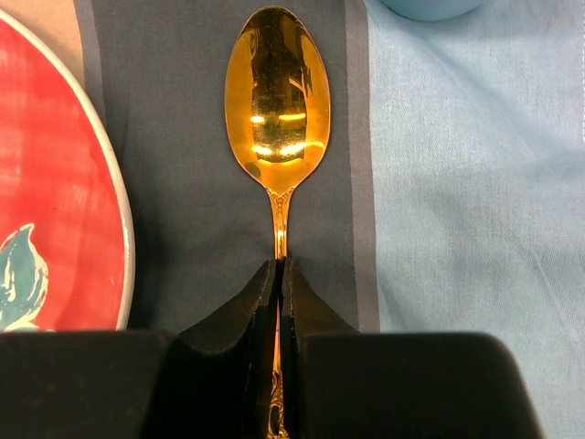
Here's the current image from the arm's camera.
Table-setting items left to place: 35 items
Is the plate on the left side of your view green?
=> No, it's mainly red.
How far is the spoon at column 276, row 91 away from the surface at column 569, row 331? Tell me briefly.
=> Roughly 15.0 centimetres.
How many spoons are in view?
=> There is one spoon in view.
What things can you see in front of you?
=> A spoon, part of a plate, cloth, and a blue object's edge.
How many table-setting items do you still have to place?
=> 35 items.
